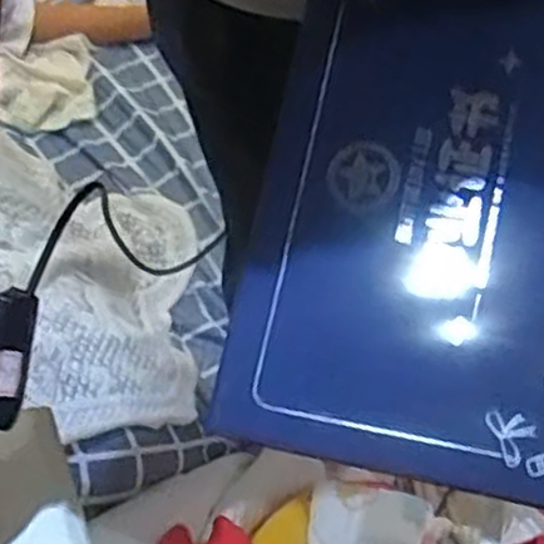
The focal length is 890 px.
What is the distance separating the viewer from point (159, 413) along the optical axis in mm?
944

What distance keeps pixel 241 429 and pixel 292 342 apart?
5.6cm

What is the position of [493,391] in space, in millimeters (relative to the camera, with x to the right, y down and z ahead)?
(118, 64, 461)

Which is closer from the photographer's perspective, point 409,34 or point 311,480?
point 409,34

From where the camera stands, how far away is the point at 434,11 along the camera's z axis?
519 mm

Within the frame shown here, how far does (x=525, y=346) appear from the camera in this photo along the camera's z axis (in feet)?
1.51

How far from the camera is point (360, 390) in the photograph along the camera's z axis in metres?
0.48

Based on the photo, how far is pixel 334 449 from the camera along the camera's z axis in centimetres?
47.8

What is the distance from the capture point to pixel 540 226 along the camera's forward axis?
1.556ft

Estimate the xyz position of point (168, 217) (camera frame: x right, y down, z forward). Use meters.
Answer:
(-0.151, -0.079, 1.332)

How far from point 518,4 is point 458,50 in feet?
0.14

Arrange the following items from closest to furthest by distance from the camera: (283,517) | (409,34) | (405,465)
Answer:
(405,465) < (409,34) < (283,517)

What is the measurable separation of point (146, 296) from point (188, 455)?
0.32m

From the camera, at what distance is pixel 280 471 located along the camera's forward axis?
101.1cm

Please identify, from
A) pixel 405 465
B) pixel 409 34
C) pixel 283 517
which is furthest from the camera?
pixel 283 517

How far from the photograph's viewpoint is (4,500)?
0.64 m

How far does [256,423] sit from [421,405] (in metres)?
0.09

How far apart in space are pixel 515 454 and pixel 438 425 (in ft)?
0.14

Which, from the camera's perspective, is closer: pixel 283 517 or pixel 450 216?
pixel 450 216

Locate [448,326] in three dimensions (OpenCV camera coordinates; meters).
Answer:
(0.096, 0.030, 0.477)

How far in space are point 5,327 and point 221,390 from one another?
118 mm

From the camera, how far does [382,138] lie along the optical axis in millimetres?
509
